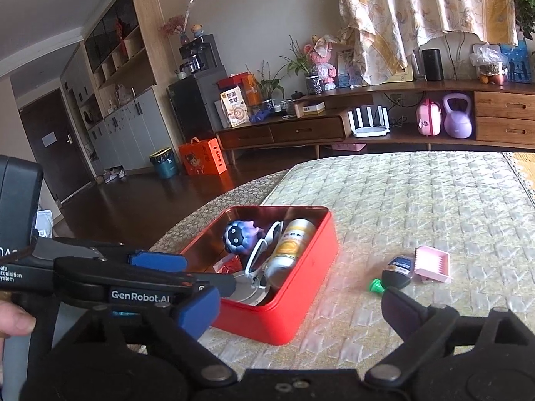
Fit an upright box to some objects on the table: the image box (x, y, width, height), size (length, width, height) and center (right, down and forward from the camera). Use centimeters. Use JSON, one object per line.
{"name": "dark bottle", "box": [369, 256, 45, 38], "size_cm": [6.0, 3.1, 1.6], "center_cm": [14.5, 8.8, 29.3]}
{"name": "pink plastic box", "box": [414, 246, 37, 36], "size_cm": [4.5, 4.2, 1.9], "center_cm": [19.1, 7.3, 28.8]}

